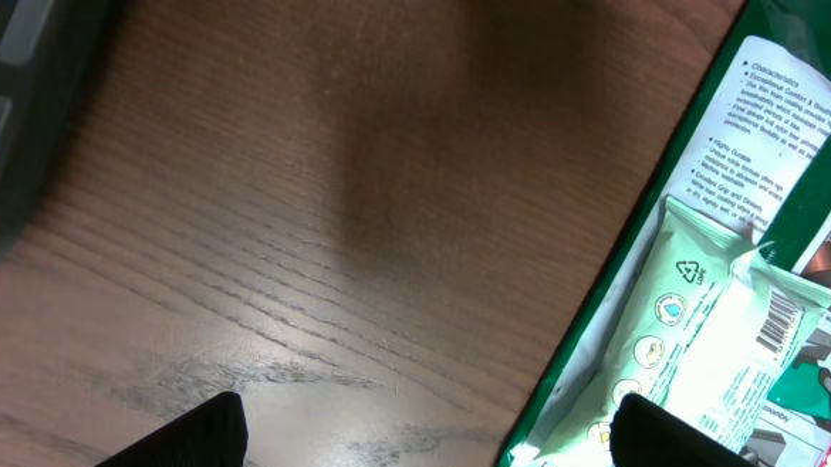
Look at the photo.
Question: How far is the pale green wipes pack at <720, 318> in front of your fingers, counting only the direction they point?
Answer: It's 8.3 centimetres.

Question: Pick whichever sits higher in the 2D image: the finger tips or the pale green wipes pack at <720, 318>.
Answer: The pale green wipes pack at <720, 318> is higher in the 2D image.

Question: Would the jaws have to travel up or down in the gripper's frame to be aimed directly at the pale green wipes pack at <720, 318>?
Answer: Move the gripper down.

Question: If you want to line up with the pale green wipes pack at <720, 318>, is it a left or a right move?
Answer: Hmm, right.

